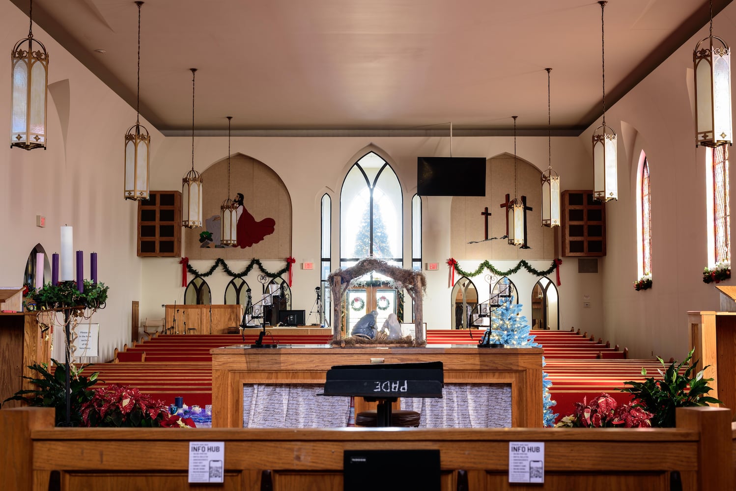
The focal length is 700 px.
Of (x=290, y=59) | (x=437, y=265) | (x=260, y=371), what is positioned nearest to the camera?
(x=260, y=371)

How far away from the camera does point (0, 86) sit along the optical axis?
863 centimetres

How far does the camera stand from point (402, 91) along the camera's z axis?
1311 cm

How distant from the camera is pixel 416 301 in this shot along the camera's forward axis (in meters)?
5.16

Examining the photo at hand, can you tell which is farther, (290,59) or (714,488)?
(290,59)

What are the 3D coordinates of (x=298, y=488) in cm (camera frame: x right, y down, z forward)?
(-22, 77, 221)

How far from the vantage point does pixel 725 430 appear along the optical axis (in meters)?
2.14

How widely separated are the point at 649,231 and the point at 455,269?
4.43 metres

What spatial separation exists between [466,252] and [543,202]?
3947 millimetres

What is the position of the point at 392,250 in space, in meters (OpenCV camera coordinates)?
(0.57, 0.12, 16.47)

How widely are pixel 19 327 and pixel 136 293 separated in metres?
11.5

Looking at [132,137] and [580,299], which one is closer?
[132,137]

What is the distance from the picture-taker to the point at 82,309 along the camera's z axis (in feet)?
11.2

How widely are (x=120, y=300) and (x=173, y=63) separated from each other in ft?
17.2

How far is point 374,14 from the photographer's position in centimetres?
948

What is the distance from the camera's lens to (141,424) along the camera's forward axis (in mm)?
3066

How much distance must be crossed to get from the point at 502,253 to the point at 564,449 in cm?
1417

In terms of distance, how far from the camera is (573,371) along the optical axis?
9.22 meters

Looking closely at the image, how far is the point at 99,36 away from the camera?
34.3ft

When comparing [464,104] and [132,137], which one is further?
[464,104]

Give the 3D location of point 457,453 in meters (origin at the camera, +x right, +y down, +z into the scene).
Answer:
(0.28, 0.65, 2.19)

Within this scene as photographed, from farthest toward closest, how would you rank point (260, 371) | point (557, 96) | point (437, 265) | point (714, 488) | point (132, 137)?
point (437, 265)
point (557, 96)
point (132, 137)
point (260, 371)
point (714, 488)

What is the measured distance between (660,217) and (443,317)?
544cm
